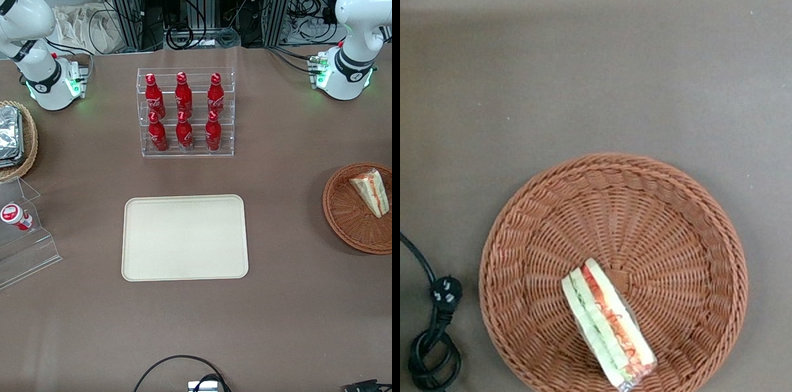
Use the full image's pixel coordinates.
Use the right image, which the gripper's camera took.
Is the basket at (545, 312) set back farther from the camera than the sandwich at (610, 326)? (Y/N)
Y
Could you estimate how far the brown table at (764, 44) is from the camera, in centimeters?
Looks like 58.3 cm.
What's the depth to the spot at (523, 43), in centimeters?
About 61.2 cm from the camera.
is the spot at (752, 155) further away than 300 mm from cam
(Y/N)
Y
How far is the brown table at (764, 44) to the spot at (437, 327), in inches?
My estimate is 19.7 in.
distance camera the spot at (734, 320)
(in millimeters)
About 546 mm.
